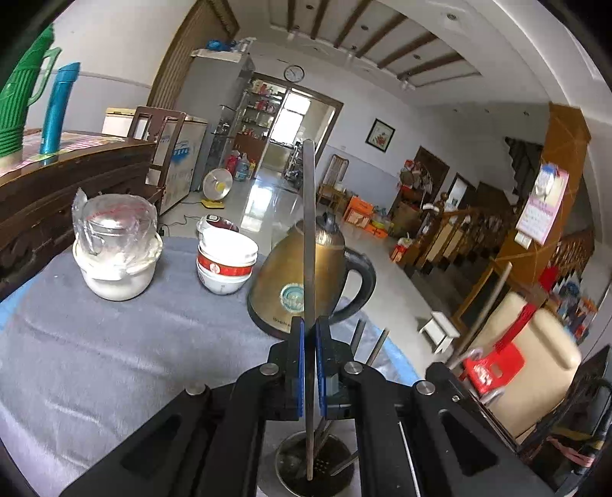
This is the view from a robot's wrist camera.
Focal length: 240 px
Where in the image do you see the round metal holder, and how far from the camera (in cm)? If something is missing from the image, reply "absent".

(290, 458), 17 centimeters

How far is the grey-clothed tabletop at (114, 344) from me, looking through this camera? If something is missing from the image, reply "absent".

The camera is 25 centimeters from the grey-clothed tabletop at (114, 344).

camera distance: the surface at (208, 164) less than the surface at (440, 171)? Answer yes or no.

yes

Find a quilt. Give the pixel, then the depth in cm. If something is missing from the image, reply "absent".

absent

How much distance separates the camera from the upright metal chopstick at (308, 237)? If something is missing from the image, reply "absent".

It's roughly 13 centimeters from the lens.

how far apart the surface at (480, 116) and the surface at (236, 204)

~423 centimeters

